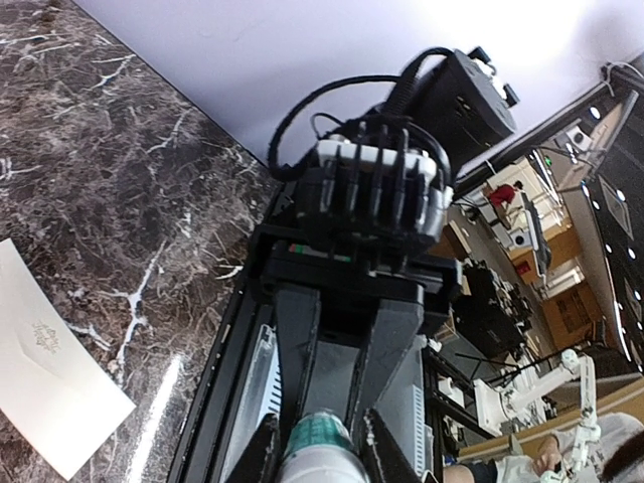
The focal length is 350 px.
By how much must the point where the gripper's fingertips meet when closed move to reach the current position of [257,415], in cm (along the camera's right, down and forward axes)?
(-7.3, 16.0, 29.7)

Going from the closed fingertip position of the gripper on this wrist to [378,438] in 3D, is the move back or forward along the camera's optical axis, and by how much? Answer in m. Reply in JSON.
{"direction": "back", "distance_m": 0.020}

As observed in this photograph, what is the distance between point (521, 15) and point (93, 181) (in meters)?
0.774

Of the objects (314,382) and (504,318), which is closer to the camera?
(314,382)

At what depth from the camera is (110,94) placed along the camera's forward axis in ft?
1.525

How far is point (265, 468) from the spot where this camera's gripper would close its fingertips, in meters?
0.033

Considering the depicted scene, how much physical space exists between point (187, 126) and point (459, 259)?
11.433ft

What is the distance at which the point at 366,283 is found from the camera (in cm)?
14.6

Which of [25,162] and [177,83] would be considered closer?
[25,162]

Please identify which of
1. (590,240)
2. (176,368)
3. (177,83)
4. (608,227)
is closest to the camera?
(176,368)

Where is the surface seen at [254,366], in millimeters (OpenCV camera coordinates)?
(-77, 162, 427)

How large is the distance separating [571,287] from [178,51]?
262.38 inches

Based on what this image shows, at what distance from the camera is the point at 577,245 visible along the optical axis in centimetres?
475.9

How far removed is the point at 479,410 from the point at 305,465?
975mm

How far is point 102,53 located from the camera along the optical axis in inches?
19.24

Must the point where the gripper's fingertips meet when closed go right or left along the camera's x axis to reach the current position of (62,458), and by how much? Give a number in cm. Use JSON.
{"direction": "left", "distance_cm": 22.4}

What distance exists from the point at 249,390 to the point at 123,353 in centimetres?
16.4

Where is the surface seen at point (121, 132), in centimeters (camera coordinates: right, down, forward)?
(-29.2, -16.8, 45.1)

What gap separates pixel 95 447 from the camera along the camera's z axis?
0.235 meters

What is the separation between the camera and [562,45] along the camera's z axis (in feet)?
1.598

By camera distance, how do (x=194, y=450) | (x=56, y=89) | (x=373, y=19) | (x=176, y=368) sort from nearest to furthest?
(x=194, y=450) → (x=176, y=368) → (x=56, y=89) → (x=373, y=19)

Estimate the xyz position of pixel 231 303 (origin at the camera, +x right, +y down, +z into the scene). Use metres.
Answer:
(-0.112, 0.083, 0.460)

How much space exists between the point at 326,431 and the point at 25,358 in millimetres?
312

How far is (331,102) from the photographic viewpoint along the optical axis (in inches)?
25.45

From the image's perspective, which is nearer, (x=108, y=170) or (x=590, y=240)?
(x=108, y=170)

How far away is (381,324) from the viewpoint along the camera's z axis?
0.137m

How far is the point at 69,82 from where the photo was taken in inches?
16.06
